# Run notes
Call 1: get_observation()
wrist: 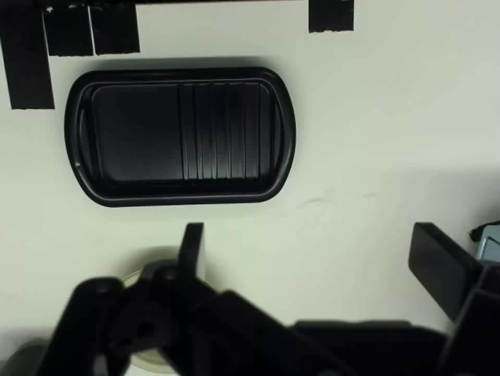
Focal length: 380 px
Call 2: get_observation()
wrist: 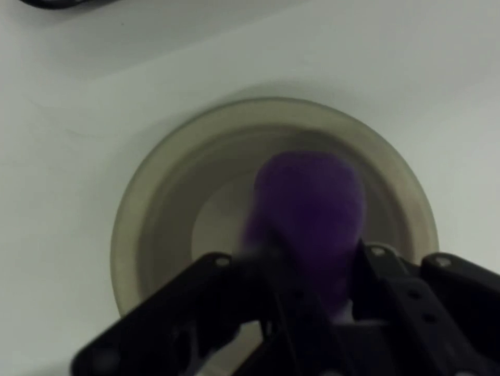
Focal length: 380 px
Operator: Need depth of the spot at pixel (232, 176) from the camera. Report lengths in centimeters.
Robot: roughly 22 cm
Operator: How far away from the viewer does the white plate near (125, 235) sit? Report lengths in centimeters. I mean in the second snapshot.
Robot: roughly 21 cm
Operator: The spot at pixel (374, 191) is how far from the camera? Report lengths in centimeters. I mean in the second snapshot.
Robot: roughly 22 cm
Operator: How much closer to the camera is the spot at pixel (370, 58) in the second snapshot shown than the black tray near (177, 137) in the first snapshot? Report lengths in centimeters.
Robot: 22 cm
